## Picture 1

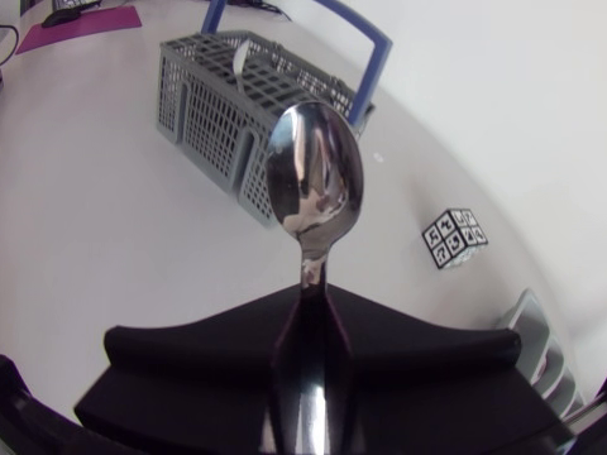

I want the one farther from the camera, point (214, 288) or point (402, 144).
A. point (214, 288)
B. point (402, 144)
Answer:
B
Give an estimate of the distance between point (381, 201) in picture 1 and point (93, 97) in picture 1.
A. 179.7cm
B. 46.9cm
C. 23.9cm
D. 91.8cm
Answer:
B
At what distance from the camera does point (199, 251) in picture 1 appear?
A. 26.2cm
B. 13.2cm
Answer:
A
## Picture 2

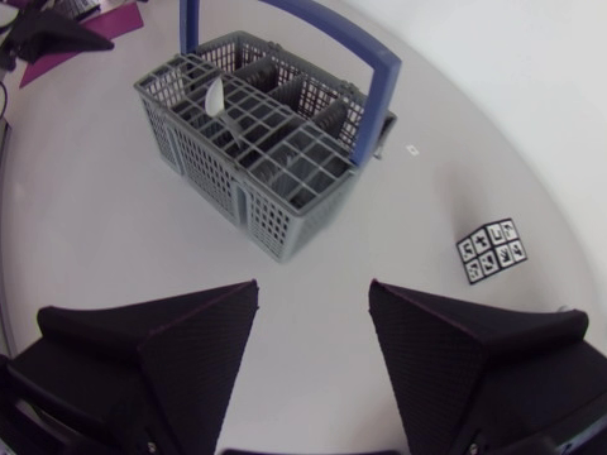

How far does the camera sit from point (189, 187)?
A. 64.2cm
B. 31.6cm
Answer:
B
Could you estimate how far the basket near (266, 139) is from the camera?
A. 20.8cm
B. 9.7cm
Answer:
A
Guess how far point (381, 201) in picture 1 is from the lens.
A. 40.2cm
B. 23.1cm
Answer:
A
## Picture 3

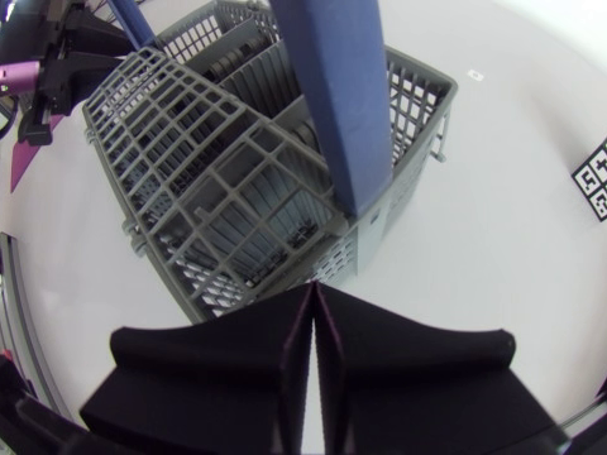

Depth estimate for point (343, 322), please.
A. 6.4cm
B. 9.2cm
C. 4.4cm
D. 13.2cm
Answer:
A
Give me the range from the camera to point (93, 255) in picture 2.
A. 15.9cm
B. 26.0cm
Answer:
B
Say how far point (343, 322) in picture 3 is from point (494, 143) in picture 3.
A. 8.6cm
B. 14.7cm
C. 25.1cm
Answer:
C
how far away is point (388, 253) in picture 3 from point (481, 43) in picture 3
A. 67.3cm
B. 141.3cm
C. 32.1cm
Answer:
C
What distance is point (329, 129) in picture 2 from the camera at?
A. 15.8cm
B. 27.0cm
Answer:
B
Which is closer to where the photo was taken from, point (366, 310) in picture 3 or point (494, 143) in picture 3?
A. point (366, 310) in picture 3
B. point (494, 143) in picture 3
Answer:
A
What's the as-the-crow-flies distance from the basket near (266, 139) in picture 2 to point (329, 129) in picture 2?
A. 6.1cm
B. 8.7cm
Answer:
B
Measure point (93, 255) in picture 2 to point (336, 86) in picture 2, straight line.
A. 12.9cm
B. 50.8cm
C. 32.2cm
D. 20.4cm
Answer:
C
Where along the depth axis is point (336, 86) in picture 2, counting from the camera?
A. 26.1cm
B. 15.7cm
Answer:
A
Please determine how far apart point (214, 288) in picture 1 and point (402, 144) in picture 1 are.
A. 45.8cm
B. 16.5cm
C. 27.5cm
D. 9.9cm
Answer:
A
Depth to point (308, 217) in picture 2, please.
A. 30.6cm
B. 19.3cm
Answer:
B
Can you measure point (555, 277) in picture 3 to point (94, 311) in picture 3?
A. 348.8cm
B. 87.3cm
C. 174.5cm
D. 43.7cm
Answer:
D
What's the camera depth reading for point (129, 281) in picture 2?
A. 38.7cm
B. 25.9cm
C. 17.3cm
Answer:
B
